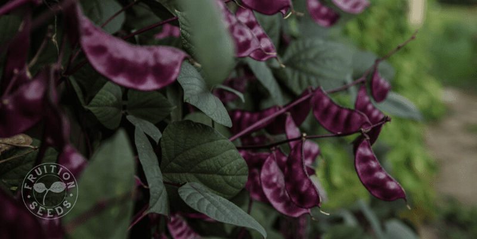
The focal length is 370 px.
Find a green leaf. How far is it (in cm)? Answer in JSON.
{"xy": [202, 158], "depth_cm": 35.4}
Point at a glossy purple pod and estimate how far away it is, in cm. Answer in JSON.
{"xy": [130, 59], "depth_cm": 24.8}
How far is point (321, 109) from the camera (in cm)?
45.3
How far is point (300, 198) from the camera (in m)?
0.373
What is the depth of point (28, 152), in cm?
32.5
